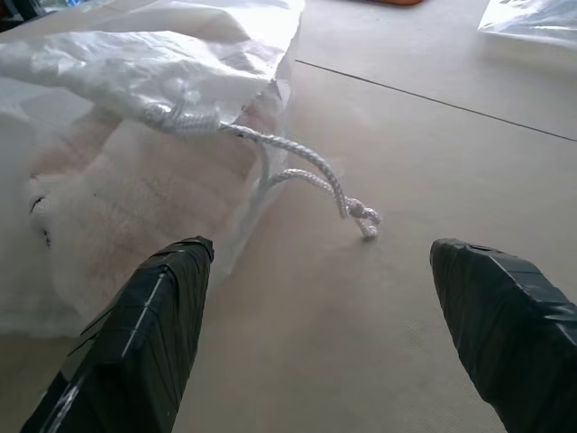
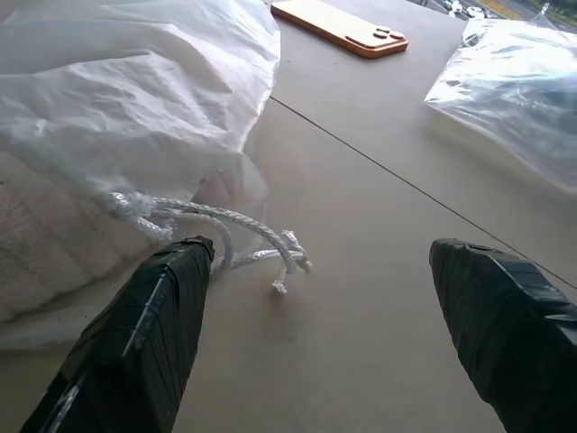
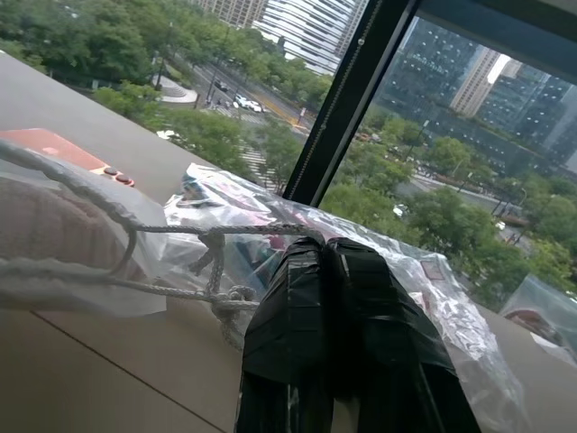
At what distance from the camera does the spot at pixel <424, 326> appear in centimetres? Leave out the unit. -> 6.6
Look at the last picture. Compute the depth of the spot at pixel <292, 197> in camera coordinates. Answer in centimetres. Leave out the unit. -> 75.1
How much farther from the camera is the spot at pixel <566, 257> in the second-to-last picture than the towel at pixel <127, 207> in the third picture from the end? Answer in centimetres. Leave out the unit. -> 4.8
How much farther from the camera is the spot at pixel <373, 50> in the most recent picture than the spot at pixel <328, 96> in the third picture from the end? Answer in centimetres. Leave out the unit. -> 36.3
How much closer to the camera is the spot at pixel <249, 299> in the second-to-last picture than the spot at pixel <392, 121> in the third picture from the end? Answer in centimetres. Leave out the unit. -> 7.8
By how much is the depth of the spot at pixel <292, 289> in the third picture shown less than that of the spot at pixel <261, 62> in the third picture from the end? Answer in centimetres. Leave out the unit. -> 8.5
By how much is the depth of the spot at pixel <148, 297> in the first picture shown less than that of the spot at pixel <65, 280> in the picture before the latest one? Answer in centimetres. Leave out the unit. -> 5.7
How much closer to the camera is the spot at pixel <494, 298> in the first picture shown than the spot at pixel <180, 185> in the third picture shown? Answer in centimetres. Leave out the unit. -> 33.8
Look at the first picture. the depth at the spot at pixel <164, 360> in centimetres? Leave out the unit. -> 6.4
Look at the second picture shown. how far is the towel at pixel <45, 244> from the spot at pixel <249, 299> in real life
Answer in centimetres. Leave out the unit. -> 7.2
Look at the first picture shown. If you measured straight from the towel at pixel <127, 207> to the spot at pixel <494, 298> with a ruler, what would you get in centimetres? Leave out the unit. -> 11.4
